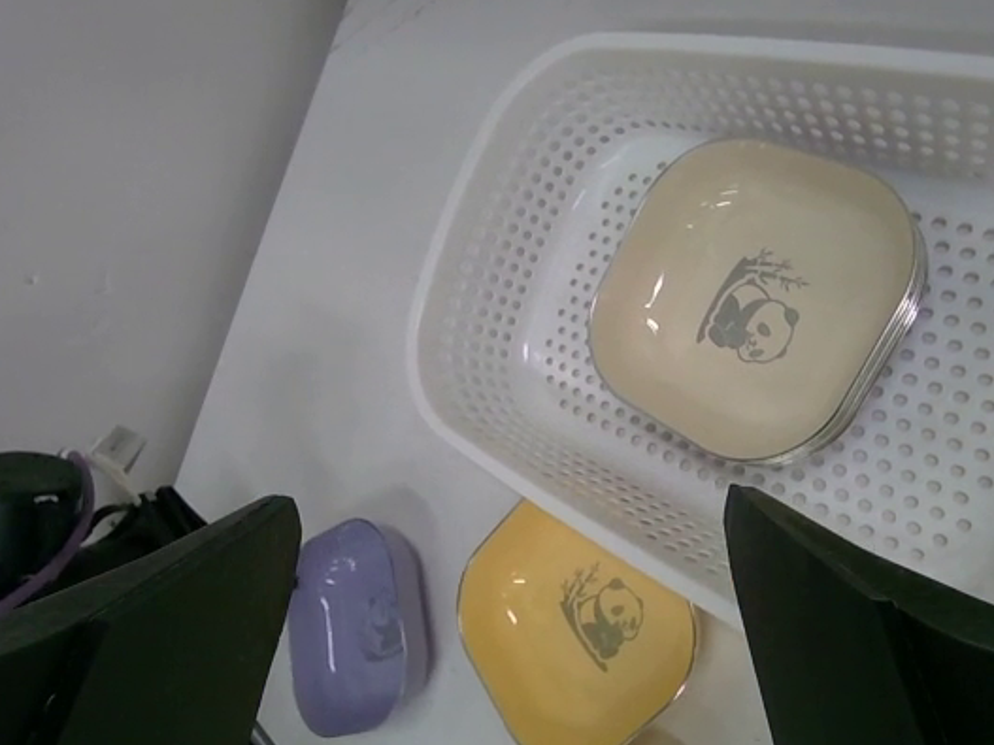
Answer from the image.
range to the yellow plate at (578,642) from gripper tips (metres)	0.321
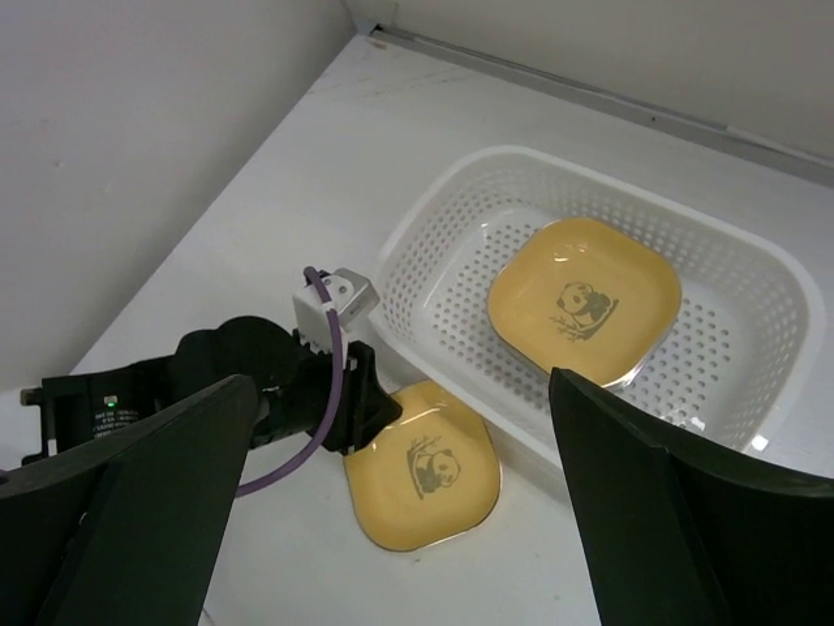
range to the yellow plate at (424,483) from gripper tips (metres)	0.375
